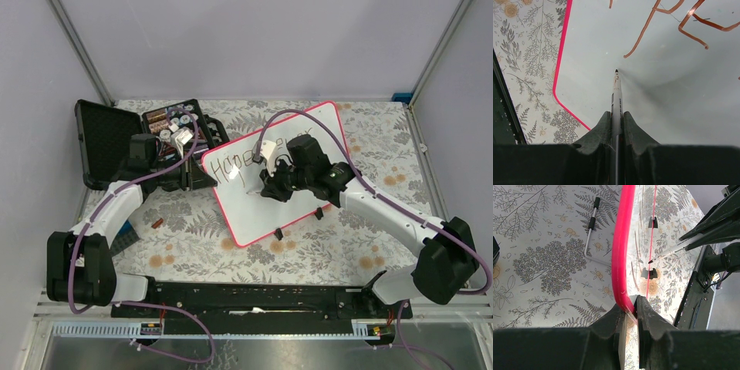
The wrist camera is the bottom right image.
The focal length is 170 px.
the bent metal rod at x=591, y=223 L/R of the jaws:
Left
remaining TCP advance to the bent metal rod at x=591, y=223:
0.222 m
